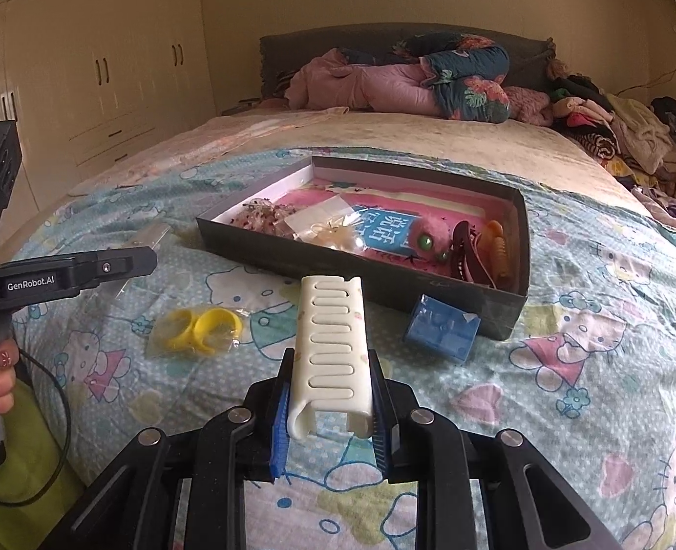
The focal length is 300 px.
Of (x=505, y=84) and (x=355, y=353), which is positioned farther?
(x=505, y=84)

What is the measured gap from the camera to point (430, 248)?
0.24 m

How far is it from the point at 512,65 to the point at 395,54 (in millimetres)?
781

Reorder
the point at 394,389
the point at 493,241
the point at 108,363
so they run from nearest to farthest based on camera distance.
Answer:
the point at 394,389 < the point at 108,363 < the point at 493,241

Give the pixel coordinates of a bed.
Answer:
[577, 403]

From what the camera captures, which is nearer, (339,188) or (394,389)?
(394,389)

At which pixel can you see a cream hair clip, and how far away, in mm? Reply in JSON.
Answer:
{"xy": [329, 345], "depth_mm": 104}

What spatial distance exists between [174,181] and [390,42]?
186.8cm

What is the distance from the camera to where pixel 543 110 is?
3.913ft

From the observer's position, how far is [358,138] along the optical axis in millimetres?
676

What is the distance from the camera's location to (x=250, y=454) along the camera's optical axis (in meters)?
0.06

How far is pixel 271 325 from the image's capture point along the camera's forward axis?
0.686ft

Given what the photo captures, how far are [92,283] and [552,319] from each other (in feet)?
1.01

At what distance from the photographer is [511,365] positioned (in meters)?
0.17

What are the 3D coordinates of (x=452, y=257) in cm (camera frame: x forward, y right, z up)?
(24.6, 9.9, 1.5)

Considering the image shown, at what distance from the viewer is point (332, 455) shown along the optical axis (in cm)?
13.7

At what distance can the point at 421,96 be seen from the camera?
3.510 feet

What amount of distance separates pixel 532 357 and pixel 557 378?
0.03m

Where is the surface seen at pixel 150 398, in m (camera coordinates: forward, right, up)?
(0.163, -0.127, -0.083)
